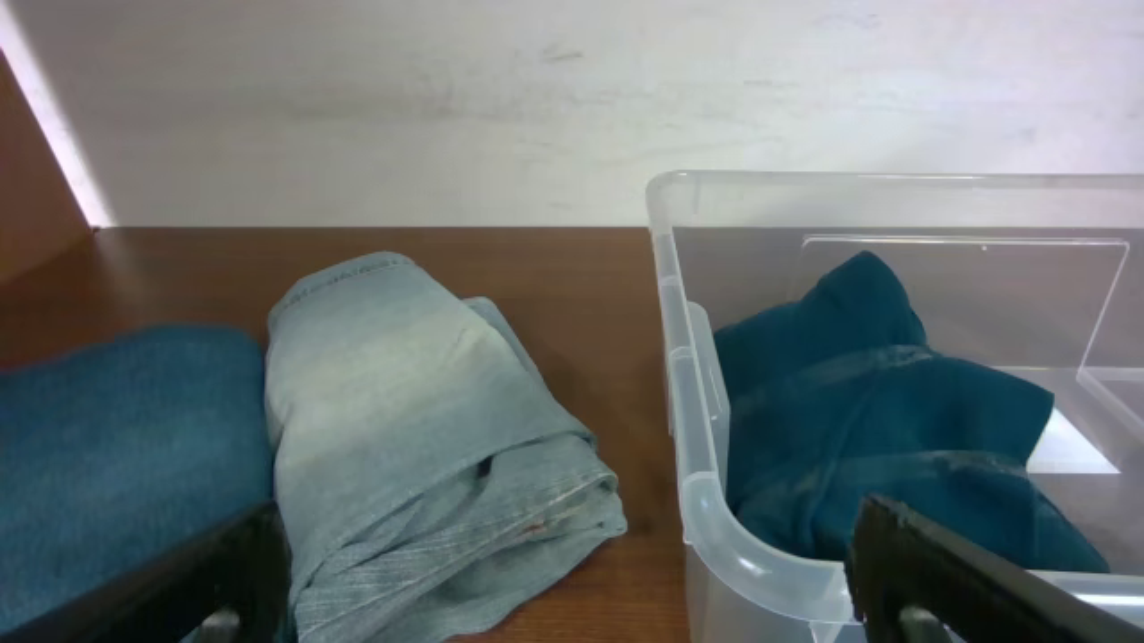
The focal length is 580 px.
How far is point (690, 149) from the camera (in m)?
0.578
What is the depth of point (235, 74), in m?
0.556
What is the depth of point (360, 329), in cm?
35.3
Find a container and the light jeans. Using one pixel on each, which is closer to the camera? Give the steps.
Container: at (1014, 259), depth ≈ 35.7 cm
Light jeans: at (451, 501), depth ≈ 25.7 cm
Comparison: 25.7 < 35.7
Answer: light jeans
